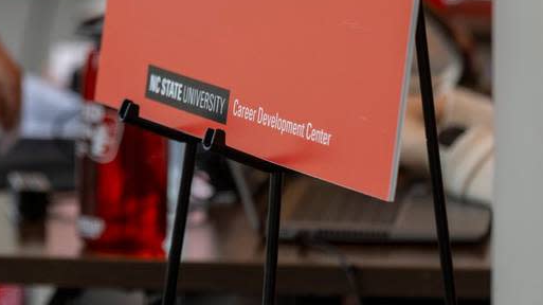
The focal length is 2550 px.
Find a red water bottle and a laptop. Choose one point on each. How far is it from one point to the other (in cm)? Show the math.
Red water bottle: pixel (120, 178), depth: about 305.3 cm
Laptop: pixel (364, 213), depth: about 310.7 cm
Difference across the image: about 30.5 cm
Depth difference = 310.7 - 305.3 = 5.4 cm
Straight-line distance = sqrt(difference across the image^2 + depth difference^2) = sqrt(30.5^2 + 5.4^2) = 31.0 cm
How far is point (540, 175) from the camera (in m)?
2.548
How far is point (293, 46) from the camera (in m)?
2.458
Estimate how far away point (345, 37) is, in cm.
241.9
